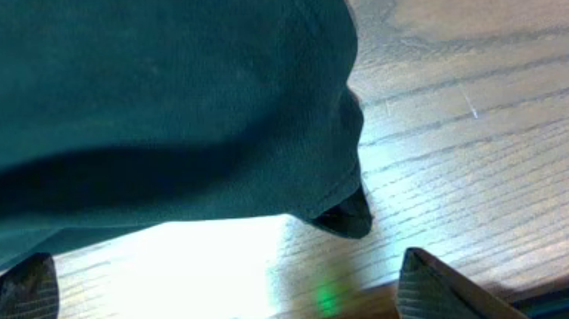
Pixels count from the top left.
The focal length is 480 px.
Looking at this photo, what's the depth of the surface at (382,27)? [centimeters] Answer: 21.2
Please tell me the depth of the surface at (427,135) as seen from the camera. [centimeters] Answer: 24.2
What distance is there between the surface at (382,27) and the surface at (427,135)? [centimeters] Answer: 6.1
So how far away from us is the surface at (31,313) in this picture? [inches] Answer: 3.2
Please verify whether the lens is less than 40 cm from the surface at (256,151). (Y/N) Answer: Y
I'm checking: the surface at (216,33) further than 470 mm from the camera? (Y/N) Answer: N
